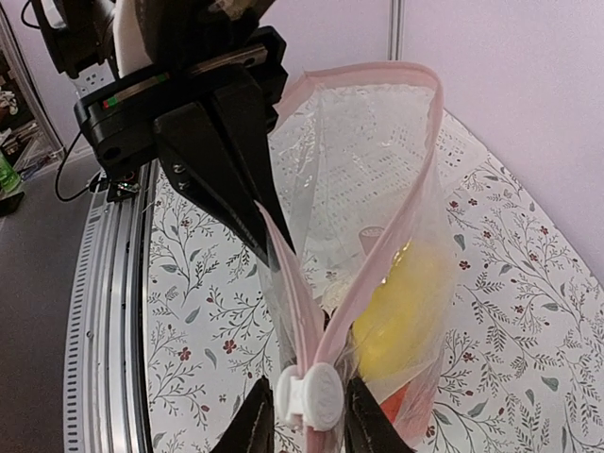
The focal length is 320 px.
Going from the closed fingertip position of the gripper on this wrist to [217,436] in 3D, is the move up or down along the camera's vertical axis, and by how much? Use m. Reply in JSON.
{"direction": "down", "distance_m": 0.192}

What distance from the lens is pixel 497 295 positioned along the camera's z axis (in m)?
0.395

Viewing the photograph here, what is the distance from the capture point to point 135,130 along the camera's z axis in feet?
0.365

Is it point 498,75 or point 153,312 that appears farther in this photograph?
point 498,75

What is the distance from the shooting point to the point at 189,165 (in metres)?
0.115

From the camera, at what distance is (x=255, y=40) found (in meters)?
0.133

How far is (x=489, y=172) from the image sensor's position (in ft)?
1.855

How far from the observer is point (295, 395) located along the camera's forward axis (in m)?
0.076

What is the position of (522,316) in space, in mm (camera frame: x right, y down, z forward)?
(308, 129, 367)

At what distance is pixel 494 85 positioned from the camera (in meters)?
0.544

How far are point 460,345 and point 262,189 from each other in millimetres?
356

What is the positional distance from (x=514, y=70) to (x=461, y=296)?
440 millimetres

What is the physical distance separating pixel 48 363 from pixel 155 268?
0.247m

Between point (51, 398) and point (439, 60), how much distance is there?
1.040 m

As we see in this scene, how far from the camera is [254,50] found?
0.135 meters

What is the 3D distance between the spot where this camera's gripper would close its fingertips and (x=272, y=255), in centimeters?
5.4

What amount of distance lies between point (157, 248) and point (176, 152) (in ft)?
1.451

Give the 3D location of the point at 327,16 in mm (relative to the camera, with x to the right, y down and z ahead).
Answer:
(63, -553, 733)

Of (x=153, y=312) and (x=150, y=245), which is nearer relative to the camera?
(x=153, y=312)

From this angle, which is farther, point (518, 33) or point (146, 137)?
point (518, 33)

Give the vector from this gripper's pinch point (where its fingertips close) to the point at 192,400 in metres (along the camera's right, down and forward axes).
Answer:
(-0.136, 0.163, 0.244)

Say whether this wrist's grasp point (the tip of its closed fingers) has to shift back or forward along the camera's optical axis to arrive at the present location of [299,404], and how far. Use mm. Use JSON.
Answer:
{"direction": "back", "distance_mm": 20}

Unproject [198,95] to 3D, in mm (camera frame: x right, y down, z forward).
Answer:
(-42, -51, 117)

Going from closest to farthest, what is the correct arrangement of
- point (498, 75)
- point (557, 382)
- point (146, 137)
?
1. point (146, 137)
2. point (557, 382)
3. point (498, 75)

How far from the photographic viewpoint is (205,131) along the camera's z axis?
0.383 ft

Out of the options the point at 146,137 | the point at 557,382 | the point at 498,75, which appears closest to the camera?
the point at 146,137

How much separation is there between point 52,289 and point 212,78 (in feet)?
1.854
